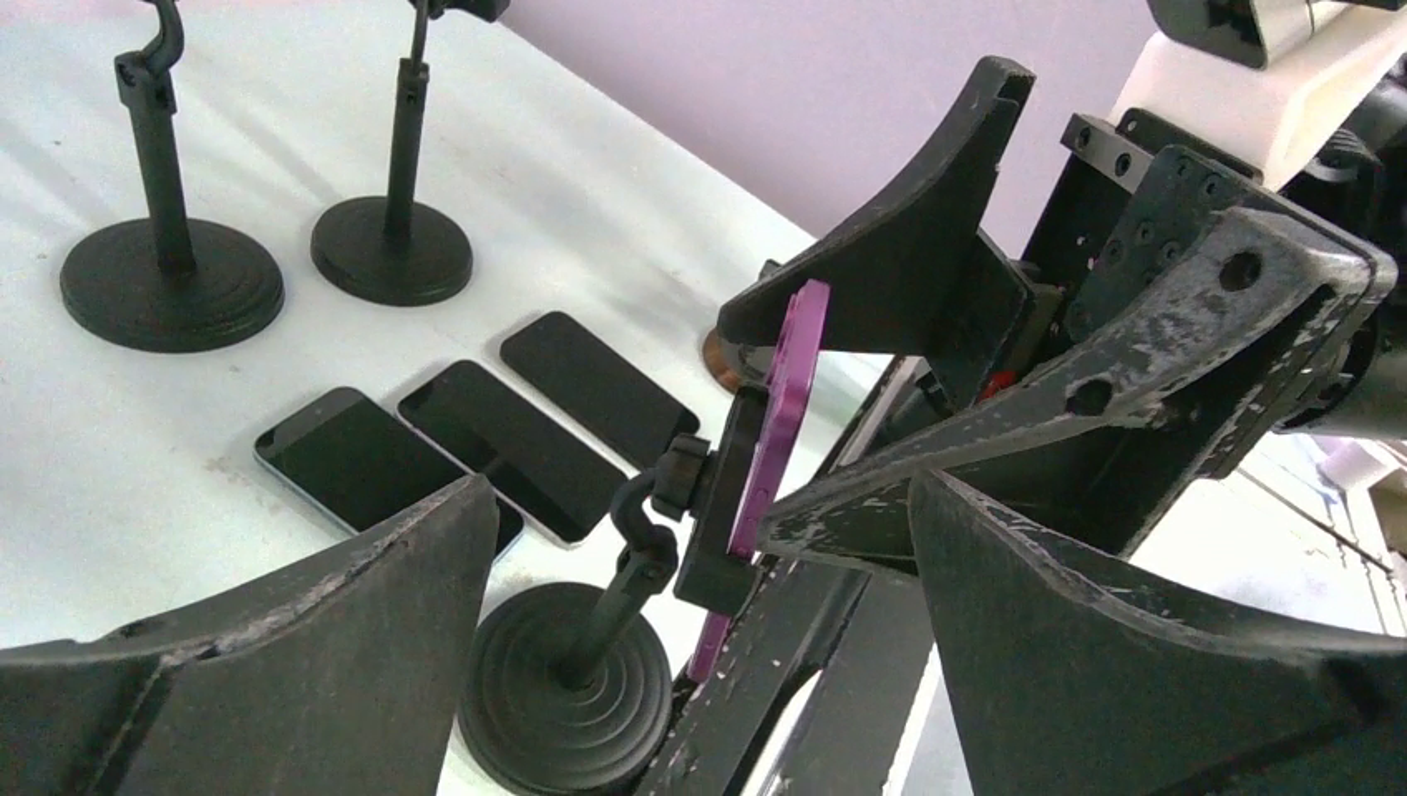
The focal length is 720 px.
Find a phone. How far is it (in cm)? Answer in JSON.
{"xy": [344, 455], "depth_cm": 40.9}
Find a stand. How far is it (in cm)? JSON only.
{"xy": [168, 281], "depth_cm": 43.3}
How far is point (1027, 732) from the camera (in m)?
0.09
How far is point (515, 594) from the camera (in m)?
0.40
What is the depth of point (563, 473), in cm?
46.0
